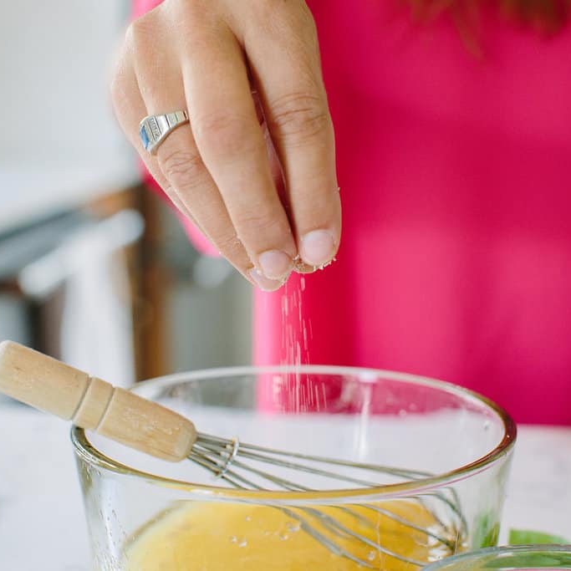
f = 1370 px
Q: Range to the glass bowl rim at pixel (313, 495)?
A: 45.2cm
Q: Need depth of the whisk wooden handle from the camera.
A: 50.2cm
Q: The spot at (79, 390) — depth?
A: 50.0cm
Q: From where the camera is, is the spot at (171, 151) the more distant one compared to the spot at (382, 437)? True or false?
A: False
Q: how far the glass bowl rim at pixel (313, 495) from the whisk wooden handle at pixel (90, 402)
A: 9.9cm
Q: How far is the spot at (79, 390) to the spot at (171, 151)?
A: 10.6cm
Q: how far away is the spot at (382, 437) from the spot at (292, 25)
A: 19.7cm
